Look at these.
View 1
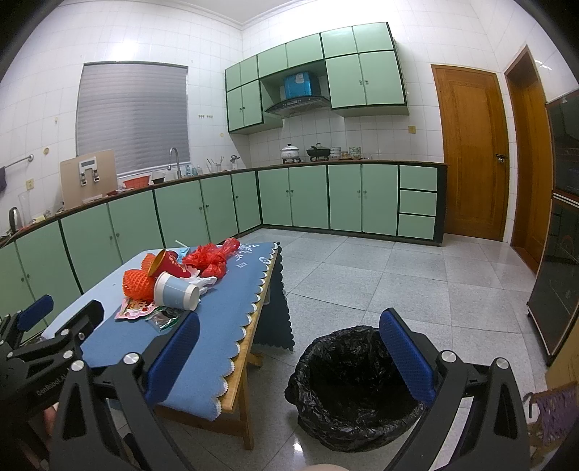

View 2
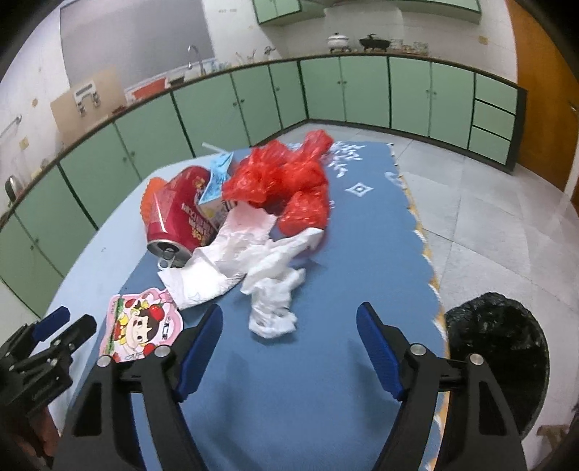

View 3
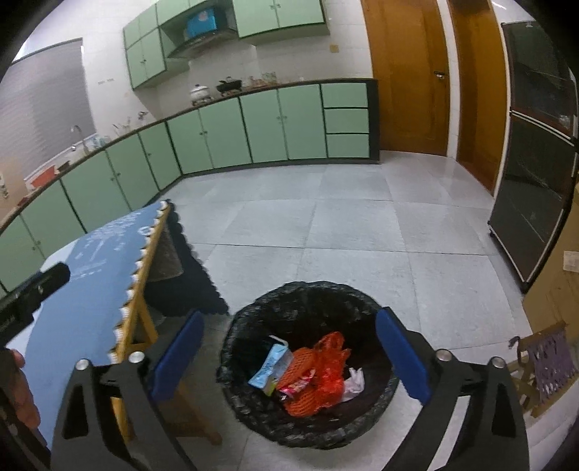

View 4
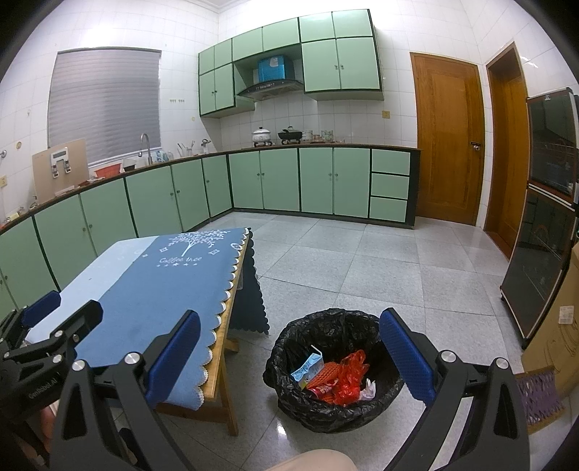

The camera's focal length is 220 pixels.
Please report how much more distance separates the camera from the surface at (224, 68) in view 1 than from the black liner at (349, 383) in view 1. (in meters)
1.90 meters
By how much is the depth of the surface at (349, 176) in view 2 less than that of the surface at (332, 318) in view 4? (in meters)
0.35 meters
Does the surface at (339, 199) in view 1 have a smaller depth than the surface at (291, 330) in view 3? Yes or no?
no
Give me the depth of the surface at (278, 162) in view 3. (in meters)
2.03 meters
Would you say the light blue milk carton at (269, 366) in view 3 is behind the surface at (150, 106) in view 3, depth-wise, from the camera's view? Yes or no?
no
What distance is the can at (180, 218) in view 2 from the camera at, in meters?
0.20 meters
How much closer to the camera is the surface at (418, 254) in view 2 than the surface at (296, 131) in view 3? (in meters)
1.60 meters
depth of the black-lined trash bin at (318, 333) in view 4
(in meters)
0.61 meters
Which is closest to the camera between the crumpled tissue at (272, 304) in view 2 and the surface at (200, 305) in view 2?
the crumpled tissue at (272, 304) in view 2
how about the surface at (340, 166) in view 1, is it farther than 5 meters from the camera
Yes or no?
no
